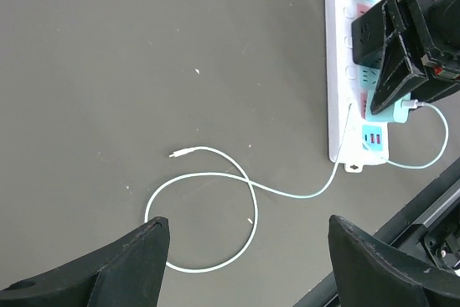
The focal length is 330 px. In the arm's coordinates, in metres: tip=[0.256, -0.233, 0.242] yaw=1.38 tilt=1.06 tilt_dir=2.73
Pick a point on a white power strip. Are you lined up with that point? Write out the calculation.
White power strip: pixel (348, 79)
Going straight down, the gripper lands at: (176, 228)
Gap right in the image ≈ 0.211 m
Gap up in the image ≈ 0.190 m
Image right, in the arm's axes = (cos(yaw), sin(yaw)) = (cos(1.38), sin(1.38)) = (0.190, 0.982)
Image up, in the arm's axes = (-sin(yaw), cos(yaw)) = (-0.982, 0.190)
Move = gap right × image right + gap up × image up = 0.211 × (0.190, 0.982) + 0.190 × (-0.982, 0.190) = (-0.146, 0.243) m
New position = tip + move = (0.256, -0.233) + (-0.146, 0.243) = (0.110, 0.010) m
Length of the move = √((-0.146)² + 0.243²) = 0.283 m
Lined up (within 0.02 m)? 0.283 ≥ 0.02, so no
